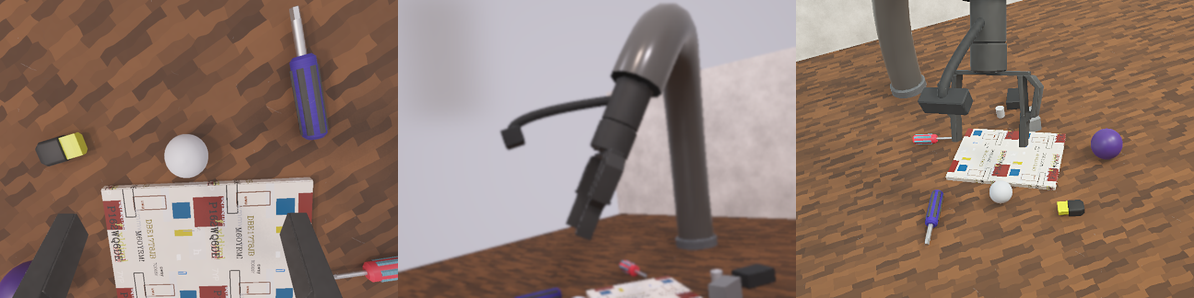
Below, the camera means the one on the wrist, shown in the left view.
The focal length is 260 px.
Judging from the image, how far is the plug located at (60, 149) from the ball located at (186, 156)? Report lengths in metres. Reply in plain English.
Answer:
From the plug located at (60, 149) to the ball located at (186, 156) it is 0.121 meters.
Need depth of the plug located at (60, 149) from the camera. Report lengths in metres. Reply in plain English.
Answer:
The camera is separated from the plug located at (60, 149) by 0.238 meters.
Relative to the camera, is the ball located at (186, 156) farther off than the book located at (203, 237)?
Answer:
No.
What distance separates the screwdriver located at (306, 84) from the book located at (203, 237)? Report lengths in metres. Reply in plain English.
Answer:
The 3D distance between the screwdriver located at (306, 84) and the book located at (203, 237) comes to 0.175 meters.
Depth reading at the spot at pixel (85, 86)? Report lengths in metres. Reply in plain English.
Answer:
Seen from the camera, the spot at pixel (85, 86) lies at a depth of 0.241 meters.
Kindly provide the distance between the spot at pixel (287, 95) and the spot at pixel (49, 146). Report lengths in metres. Reply in plain English.
Answer:
The actual distance between the spot at pixel (287, 95) and the spot at pixel (49, 146) is close to 0.226 meters.
